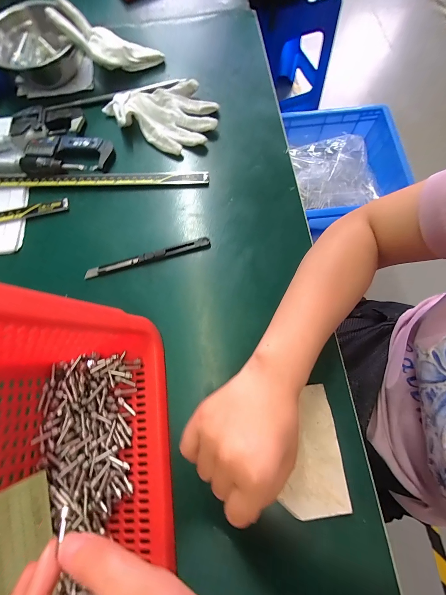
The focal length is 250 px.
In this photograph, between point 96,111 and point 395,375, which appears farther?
point 96,111

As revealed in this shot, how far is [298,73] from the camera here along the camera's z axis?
121.1 centimetres

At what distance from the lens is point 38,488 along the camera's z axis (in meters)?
0.22

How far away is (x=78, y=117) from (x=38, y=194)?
12.2 cm

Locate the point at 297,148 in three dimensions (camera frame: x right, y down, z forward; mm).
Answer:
(192, -383, 654)

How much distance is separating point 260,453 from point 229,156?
347 millimetres

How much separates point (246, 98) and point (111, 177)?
233 mm

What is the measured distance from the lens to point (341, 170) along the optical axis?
0.64 metres

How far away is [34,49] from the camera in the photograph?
1.162 feet

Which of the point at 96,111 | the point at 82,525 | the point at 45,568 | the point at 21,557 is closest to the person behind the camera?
the point at 45,568

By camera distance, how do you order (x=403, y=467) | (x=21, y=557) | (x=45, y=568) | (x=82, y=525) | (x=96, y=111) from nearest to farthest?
(x=45, y=568), (x=21, y=557), (x=82, y=525), (x=403, y=467), (x=96, y=111)

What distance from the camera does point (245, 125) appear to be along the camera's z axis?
1.197 ft

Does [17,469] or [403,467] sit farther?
[403,467]

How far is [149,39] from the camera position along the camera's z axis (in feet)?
1.41

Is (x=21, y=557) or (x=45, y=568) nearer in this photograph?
(x=45, y=568)

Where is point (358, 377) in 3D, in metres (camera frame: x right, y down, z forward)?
(0.178, 0.106, 0.334)

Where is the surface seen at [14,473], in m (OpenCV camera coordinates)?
(-0.173, 0.146, 0.211)

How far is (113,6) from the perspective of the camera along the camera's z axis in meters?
0.43

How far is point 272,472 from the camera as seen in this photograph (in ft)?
0.56

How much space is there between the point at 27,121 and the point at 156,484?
1.516 feet

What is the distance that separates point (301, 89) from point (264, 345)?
1673mm

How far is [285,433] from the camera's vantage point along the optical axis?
186 mm

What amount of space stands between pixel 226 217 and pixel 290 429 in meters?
0.24
